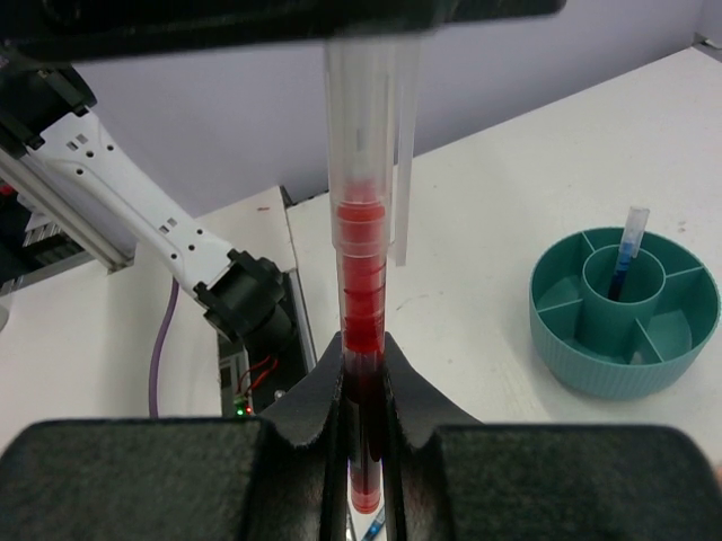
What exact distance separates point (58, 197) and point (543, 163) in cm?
70.4

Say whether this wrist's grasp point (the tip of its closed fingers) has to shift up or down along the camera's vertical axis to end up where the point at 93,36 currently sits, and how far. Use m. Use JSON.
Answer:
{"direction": "up", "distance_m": 0.055}

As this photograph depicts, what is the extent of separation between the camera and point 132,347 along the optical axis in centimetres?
62.5

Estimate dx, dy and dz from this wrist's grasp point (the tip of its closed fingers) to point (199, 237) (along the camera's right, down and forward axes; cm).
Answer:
(-16.8, -5.8, 28.9)

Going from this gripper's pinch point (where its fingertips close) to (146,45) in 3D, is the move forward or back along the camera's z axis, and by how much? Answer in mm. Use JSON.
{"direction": "back", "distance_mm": 83}

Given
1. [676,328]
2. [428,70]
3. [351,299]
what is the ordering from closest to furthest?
1. [351,299]
2. [676,328]
3. [428,70]

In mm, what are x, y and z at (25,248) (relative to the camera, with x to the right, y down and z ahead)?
(-756, -63, 962)

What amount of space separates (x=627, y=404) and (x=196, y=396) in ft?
1.573

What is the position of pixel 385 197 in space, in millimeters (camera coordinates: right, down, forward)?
(3, -14, 79)

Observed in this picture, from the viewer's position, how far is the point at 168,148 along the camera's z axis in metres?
0.647

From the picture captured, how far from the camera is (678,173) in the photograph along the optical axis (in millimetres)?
561

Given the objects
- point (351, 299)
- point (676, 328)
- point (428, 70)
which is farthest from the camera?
point (428, 70)

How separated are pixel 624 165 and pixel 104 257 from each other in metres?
0.802

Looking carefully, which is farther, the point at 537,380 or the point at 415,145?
the point at 415,145

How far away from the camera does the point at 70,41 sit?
0.227 feet

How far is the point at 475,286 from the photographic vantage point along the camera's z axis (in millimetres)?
541

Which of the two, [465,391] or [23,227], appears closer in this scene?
[465,391]

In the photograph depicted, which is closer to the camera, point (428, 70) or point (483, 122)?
point (428, 70)

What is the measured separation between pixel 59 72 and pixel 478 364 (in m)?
0.486

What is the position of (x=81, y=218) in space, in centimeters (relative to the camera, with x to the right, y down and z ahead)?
(-44.4, -9.1, 67.6)

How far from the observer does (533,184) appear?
614 millimetres

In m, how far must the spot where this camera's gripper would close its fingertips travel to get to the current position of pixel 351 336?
0.051

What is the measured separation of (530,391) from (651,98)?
0.504 m

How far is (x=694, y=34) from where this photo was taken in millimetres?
734

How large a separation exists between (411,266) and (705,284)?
315mm

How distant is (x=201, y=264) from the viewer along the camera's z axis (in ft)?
1.438

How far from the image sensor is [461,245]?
58.5 cm
